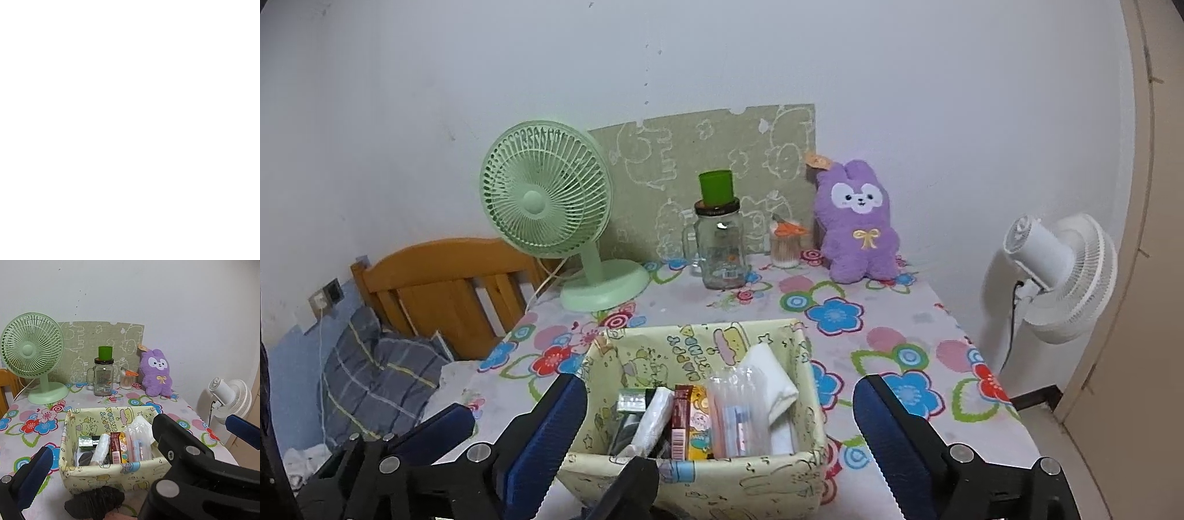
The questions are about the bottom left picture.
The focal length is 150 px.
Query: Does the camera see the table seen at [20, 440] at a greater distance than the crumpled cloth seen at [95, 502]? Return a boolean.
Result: True
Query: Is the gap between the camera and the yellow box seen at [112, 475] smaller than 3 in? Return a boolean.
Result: False
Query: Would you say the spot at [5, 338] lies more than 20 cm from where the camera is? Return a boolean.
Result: True
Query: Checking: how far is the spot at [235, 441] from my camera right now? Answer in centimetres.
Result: 111.3 cm.
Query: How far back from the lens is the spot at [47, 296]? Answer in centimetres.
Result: 46.2 cm.
